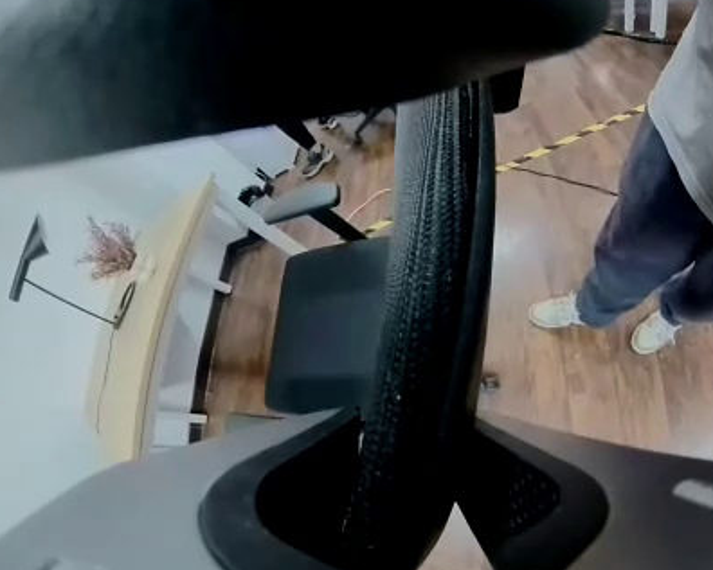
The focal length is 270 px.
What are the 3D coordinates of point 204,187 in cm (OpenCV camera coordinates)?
(-53.7, -33.3, 88.0)

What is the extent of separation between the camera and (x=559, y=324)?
2.397 ft

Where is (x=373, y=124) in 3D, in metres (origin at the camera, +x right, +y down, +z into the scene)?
(0.097, -1.156, 1.793)

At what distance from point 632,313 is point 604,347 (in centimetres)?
15.9

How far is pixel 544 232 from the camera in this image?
2.907ft

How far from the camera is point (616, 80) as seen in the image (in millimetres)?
871

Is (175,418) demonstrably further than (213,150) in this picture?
No

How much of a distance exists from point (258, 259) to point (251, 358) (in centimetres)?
67.3

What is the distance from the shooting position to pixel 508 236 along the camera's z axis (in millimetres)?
966

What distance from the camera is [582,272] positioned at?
2.491ft

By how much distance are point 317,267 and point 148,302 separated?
1.845 ft

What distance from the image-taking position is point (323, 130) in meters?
2.177

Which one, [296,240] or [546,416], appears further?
[296,240]

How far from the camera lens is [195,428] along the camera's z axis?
151.3 cm

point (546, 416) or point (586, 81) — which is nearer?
point (546, 416)

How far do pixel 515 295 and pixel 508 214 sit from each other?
0.363m

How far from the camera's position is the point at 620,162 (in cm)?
77.0
